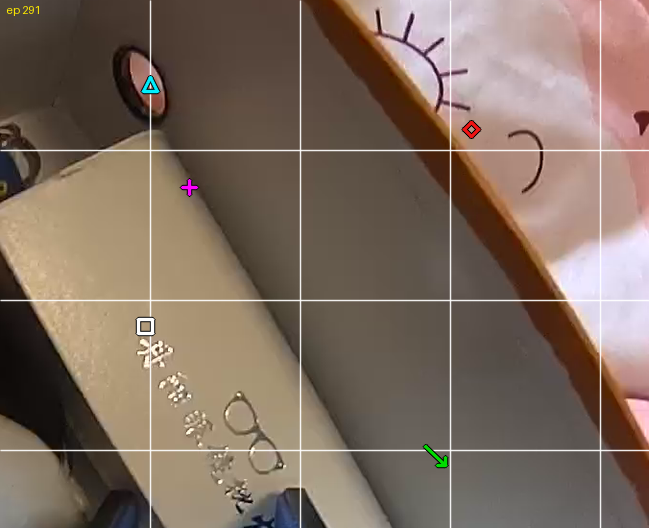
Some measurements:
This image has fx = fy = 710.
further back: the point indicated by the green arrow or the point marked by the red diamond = point marked by the red diamond
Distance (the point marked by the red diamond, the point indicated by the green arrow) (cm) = 13.3
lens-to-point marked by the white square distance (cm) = 16.4
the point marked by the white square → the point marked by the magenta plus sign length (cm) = 3.9
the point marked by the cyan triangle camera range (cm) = 17.9
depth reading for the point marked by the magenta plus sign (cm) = 18.1
